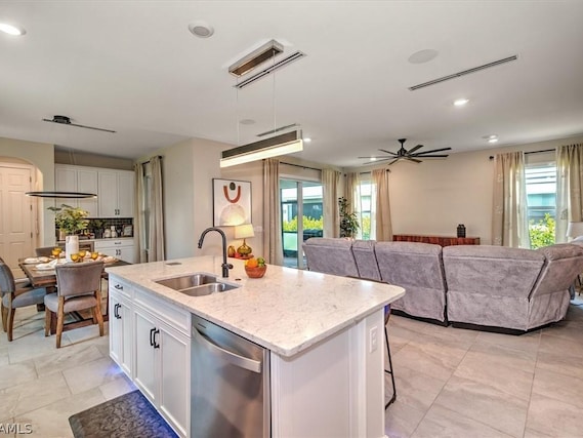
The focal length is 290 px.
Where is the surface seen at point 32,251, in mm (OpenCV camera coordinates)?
(-5226, 661, 5789)

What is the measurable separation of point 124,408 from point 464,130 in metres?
5.69

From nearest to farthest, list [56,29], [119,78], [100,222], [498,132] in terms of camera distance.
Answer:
[56,29] → [119,78] → [498,132] → [100,222]

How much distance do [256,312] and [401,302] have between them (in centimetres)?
299

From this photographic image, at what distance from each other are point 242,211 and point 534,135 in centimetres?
545

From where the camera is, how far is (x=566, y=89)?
3264 millimetres

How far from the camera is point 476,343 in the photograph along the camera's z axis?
3.14 metres

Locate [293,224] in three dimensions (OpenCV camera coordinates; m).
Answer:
(0.05, 0.13, 7.43)

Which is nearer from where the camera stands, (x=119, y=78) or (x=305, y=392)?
(x=305, y=392)

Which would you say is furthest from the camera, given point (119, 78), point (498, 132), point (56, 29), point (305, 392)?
point (498, 132)

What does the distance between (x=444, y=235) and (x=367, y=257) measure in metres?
3.82

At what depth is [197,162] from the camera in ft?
16.1

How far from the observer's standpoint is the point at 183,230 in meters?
5.10

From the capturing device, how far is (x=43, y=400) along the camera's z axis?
2.21 meters

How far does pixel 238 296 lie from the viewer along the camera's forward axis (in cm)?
179

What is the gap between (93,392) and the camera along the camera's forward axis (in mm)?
2314

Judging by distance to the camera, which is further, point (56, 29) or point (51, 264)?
point (51, 264)

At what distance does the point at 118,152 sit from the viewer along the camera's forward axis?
600 centimetres

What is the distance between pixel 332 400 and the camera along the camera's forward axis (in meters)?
1.44

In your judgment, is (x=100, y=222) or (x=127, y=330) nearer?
(x=127, y=330)

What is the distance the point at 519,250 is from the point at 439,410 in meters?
2.00

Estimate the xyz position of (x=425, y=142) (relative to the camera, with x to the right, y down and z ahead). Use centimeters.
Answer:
(254, -146, 558)

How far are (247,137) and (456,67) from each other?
3215 millimetres
